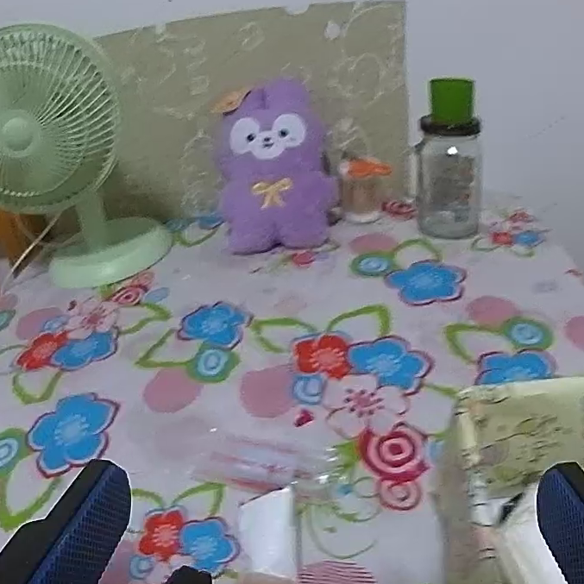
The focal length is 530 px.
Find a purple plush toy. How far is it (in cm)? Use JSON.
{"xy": [276, 194], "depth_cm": 59.6}
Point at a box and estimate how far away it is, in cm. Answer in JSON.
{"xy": [511, 431], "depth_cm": 26.9}
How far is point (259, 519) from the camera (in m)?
0.299
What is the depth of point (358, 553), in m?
0.293
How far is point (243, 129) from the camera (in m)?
0.609
